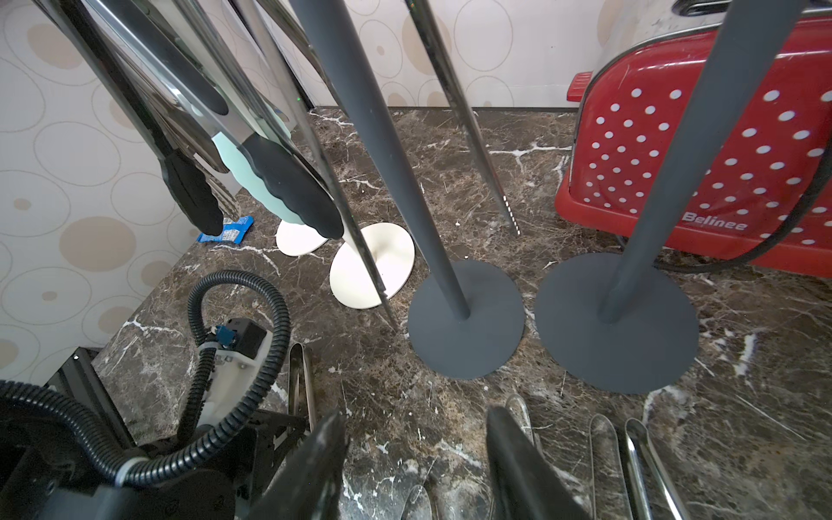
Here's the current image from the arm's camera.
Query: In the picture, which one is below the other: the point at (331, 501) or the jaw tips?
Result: The point at (331, 501).
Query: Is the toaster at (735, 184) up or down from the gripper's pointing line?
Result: Up.
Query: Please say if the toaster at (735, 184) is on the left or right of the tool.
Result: Right.
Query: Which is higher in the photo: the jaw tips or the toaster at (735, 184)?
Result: The toaster at (735, 184).
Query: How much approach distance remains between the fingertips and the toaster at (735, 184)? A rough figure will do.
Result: 17 cm.
